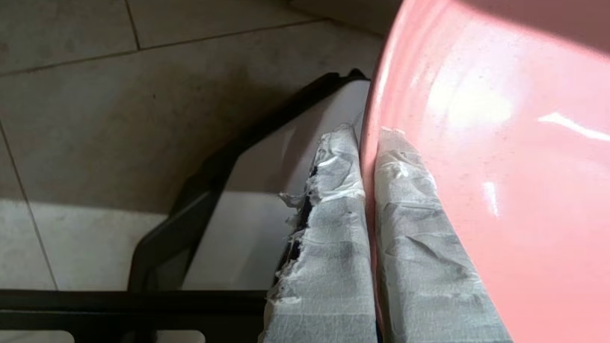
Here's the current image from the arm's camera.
> Guess how far the pink dish at column 584, row 159 is from the lens. (Unit: centimeters) Number only.
17.3
> What's the camera depth reading for point column 508, row 178? (Unit: centimeters) Number only.
16.4
> Find the depth of point column 523, row 167. (Unit: centimeters) Number only.
16.5
> Could you tell me how far apart the pink dish at column 584, row 159 and point column 118, row 93 really are? (Unit: centimeters) Number only.
60.1
> What distance separates point column 143, row 162 from the camera? (Unit: centimeters) Number only.
67.4
> Estimate the distance between the camera and point column 567, row 89. (Unit: centimeters) Number only.
16.9
> Judging from the image, how far is point column 143, row 162 from point column 508, row 178? (Unit: centimeters) Number only.
58.7
